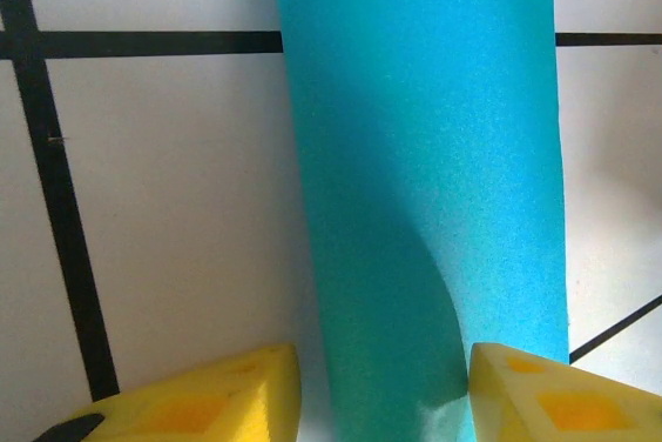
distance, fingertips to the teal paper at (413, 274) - 0.02 m.
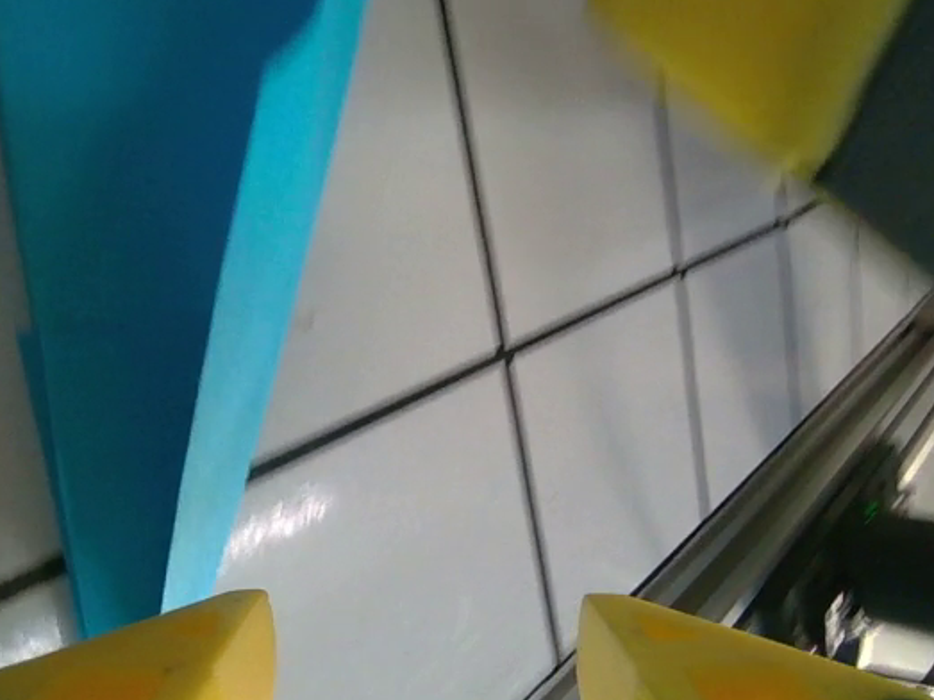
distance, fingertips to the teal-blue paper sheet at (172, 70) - 0.10 m.
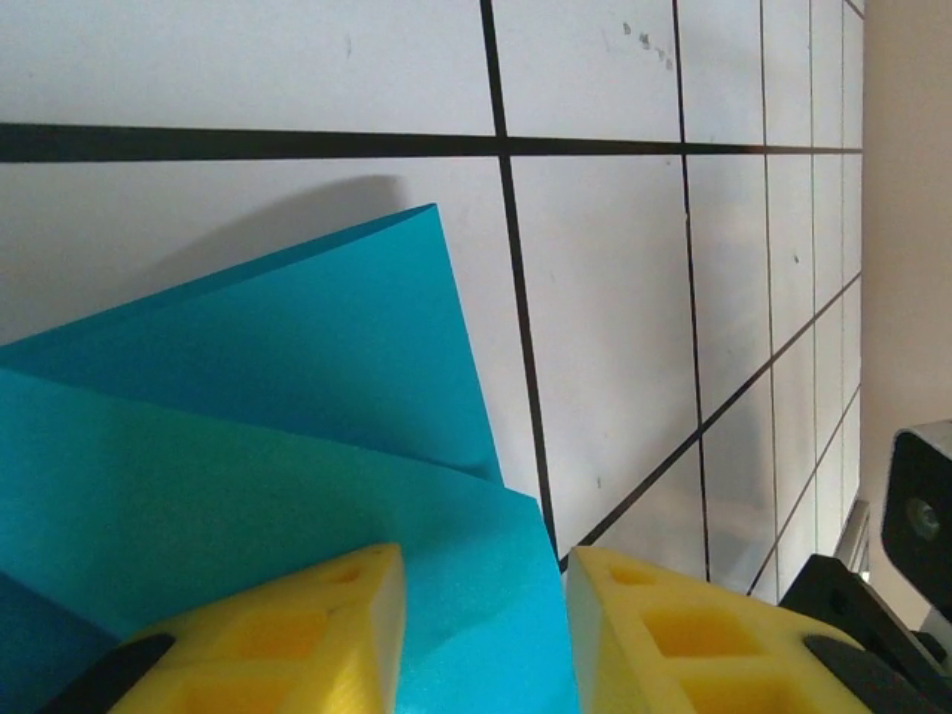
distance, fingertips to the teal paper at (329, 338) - 0.04 m.
